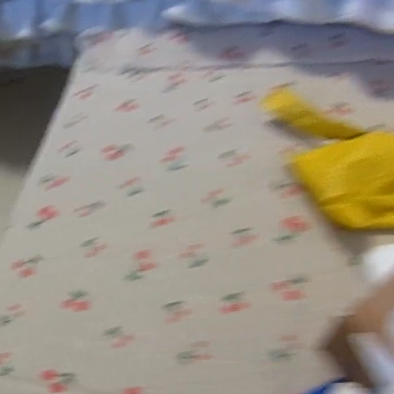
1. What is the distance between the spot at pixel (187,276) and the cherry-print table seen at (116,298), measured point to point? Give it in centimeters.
4.2 cm
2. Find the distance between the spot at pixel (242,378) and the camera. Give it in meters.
0.214 m
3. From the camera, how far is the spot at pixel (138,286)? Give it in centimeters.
25.2 cm
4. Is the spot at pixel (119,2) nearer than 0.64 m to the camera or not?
yes
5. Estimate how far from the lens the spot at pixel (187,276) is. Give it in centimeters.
25.3 cm
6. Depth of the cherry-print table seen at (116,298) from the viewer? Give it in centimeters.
24.8 cm
